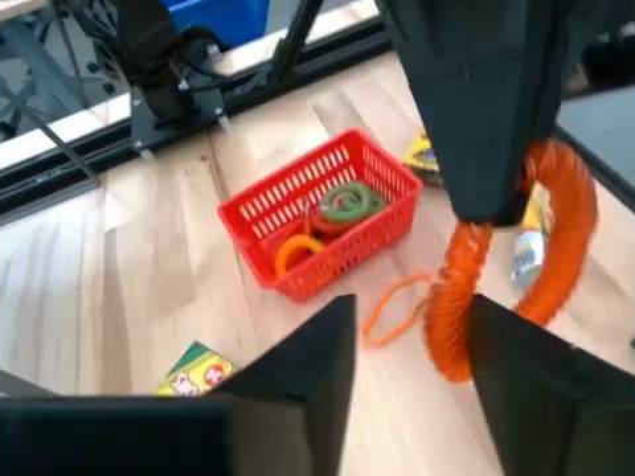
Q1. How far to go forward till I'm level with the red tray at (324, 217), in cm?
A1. 27.4cm.

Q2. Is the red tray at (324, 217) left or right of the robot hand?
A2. Left.

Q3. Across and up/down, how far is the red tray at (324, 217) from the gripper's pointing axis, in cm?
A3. 5.5cm left; 5.6cm down.

